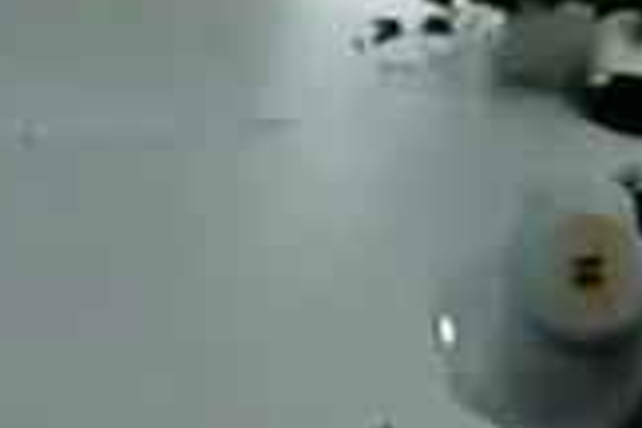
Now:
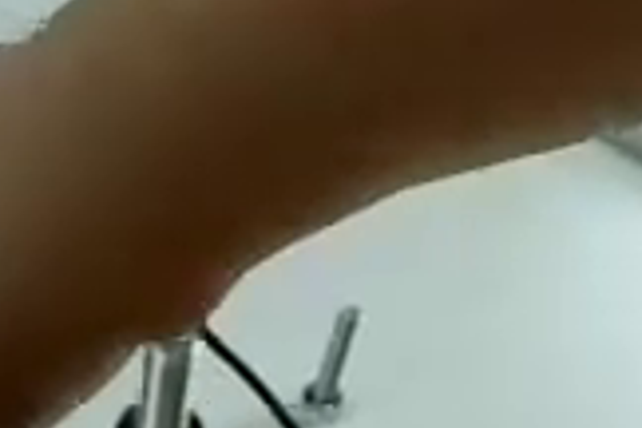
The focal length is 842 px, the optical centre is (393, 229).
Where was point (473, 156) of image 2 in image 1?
moved
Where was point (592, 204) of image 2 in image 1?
hidden
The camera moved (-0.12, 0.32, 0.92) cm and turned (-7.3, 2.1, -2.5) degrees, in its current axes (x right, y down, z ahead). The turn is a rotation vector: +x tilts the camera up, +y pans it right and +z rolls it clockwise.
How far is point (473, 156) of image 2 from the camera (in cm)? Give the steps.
Match in image 1: it moved, so can't triangulate
Estimated depth ≈ 10.4 cm
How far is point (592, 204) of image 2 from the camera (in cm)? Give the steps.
Match in image 1: hidden, so can't triangulate
Estimated depth ≈ 60.9 cm
